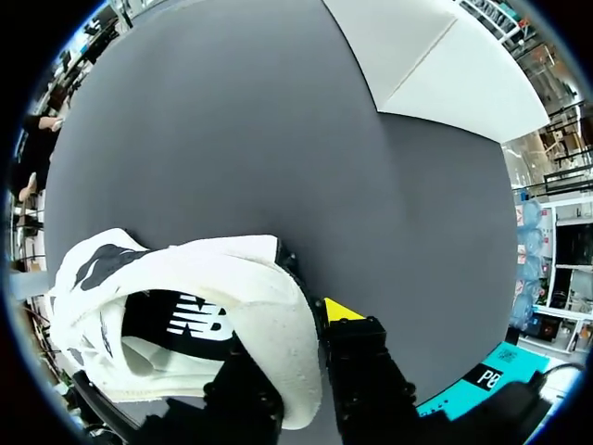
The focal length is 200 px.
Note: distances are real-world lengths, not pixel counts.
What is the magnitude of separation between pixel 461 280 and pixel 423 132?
184mm

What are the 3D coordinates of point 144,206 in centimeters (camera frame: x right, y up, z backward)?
(-16.2, 2.1, -13.8)

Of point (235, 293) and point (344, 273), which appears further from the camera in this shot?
point (344, 273)

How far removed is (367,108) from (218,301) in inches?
8.22

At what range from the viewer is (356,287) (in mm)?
161

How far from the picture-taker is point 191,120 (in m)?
0.146

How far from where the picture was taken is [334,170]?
162mm

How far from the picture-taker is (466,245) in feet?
0.598

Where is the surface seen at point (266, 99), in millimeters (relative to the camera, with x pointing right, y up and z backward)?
(-43, 125, -156)

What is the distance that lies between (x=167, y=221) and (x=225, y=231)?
0.061 m

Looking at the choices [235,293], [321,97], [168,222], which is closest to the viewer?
[235,293]

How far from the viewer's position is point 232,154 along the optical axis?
0.496 ft

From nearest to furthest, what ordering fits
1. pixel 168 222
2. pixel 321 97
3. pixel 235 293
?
pixel 235 293 < pixel 168 222 < pixel 321 97

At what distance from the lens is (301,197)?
0.158 metres

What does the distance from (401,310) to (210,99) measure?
0.289 m

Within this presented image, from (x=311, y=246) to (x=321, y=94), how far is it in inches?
5.94

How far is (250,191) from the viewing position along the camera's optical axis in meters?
0.153

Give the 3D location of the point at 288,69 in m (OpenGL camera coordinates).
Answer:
(-0.024, 0.175, -0.160)

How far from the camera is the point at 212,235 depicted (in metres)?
0.147

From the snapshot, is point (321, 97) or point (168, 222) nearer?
point (168, 222)

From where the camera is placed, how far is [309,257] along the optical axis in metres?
0.157

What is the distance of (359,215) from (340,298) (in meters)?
0.073

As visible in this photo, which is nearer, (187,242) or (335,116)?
(187,242)
